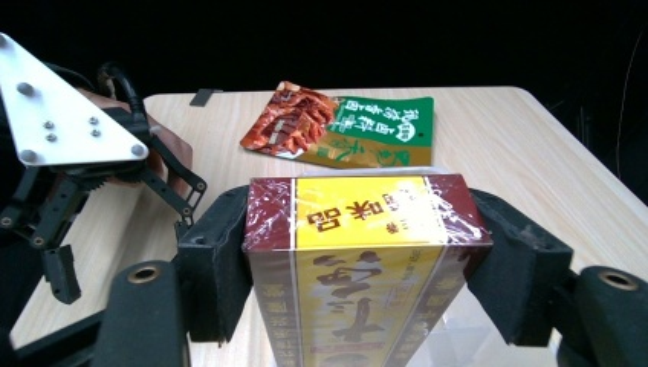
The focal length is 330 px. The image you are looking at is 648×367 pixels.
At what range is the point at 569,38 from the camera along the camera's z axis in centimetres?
101.0

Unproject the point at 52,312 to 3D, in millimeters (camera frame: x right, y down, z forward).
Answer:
(-214, 102, 261)

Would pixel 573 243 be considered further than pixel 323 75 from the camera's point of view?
No

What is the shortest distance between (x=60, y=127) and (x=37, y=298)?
175 mm

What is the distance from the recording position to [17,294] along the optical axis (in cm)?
34.4

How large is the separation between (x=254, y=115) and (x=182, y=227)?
9.53 inches

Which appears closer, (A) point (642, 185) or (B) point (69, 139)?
(B) point (69, 139)

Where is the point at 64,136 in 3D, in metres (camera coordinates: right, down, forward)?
(-0.143, -0.026, 0.182)

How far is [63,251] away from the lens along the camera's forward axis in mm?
226

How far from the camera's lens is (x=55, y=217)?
222 millimetres

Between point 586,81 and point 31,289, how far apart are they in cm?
153.7

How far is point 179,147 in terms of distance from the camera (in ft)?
0.919

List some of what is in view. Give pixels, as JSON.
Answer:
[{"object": "box", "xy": [367, 260]}]

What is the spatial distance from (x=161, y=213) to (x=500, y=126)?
44.2 cm

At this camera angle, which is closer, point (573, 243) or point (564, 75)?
point (573, 243)

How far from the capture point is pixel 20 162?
41.4 centimetres

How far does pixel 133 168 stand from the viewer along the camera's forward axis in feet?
0.790

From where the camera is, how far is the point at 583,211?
0.351 meters
